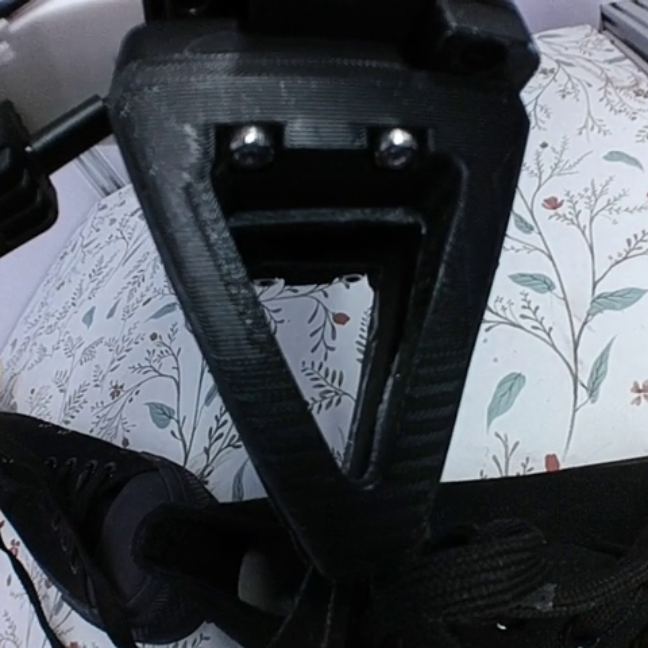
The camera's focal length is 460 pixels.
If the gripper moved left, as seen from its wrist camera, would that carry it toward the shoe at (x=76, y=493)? yes
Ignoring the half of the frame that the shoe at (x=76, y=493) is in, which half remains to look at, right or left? right
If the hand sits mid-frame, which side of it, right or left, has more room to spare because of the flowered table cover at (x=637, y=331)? left
